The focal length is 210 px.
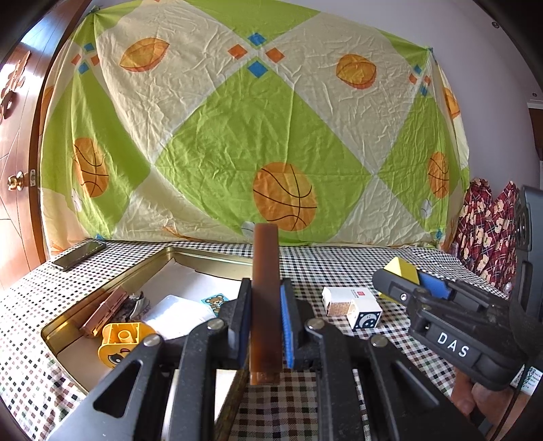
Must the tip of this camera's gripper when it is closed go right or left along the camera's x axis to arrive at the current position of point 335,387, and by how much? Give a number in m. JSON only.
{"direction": "right", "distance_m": 0.020}

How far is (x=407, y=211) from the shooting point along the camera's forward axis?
51.7 cm

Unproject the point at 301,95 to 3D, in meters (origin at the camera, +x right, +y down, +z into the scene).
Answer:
(0.083, -0.316, 0.400)

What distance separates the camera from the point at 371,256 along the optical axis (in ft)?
1.591

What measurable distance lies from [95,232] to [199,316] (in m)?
0.474

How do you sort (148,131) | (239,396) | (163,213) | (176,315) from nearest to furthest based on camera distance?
1. (239,396)
2. (176,315)
3. (148,131)
4. (163,213)

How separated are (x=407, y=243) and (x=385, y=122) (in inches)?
14.76

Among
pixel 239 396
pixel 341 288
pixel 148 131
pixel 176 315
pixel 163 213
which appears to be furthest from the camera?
pixel 163 213

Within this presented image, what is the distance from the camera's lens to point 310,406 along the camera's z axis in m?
0.132

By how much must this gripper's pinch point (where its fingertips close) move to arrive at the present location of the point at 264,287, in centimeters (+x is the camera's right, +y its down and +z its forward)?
(0.0, -0.4, -1.8)

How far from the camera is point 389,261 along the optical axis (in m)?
0.458

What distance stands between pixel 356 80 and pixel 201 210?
0.526 meters

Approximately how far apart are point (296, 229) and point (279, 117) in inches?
10.43

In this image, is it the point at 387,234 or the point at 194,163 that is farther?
the point at 387,234

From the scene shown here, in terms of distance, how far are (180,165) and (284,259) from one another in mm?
313

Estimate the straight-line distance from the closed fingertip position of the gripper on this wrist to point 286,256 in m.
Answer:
0.336

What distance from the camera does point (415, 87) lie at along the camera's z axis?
0.411 metres

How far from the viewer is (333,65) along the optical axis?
0.382 metres

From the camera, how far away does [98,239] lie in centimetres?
44.6

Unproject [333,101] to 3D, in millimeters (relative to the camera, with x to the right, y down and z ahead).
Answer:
(165, -315, 412)

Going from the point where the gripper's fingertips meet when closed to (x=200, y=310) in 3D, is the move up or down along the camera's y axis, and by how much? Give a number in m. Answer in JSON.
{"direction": "down", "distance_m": 0.043}

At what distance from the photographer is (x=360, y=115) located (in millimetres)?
428

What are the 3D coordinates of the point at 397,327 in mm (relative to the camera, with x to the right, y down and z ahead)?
(191, 138, 232)

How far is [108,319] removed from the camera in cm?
15.9

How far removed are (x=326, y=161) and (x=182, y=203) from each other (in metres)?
0.352

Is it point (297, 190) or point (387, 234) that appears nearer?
point (297, 190)

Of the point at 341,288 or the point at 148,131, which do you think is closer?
the point at 341,288
